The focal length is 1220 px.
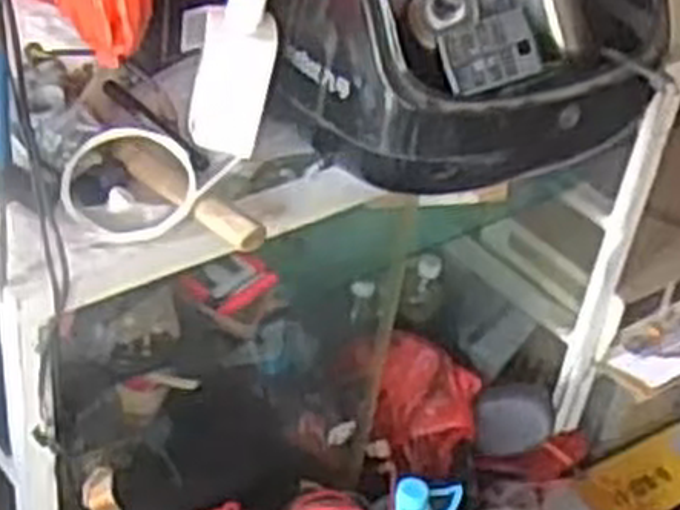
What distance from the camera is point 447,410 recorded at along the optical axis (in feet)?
4.925

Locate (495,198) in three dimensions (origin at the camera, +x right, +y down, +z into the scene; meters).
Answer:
(0.175, -0.064, 1.450)

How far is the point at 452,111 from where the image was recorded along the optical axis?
1.005m

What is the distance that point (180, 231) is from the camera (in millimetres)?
988

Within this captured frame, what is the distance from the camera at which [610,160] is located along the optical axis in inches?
58.12

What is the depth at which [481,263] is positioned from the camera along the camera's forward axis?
5.496ft

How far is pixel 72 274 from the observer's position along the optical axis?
939 mm

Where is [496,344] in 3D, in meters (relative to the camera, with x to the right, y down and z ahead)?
(0.272, 0.161, 2.214)

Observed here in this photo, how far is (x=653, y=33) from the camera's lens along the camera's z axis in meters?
1.140

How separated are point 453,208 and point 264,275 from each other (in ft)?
1.172

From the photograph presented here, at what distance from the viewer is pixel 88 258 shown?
3.119 ft

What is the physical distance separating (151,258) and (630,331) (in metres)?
0.779

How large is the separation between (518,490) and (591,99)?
0.614 metres

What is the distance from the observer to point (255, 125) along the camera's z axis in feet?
3.465

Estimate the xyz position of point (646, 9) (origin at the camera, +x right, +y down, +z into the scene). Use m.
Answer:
(0.268, -0.217, 1.138)

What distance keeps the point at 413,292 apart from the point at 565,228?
0.730ft
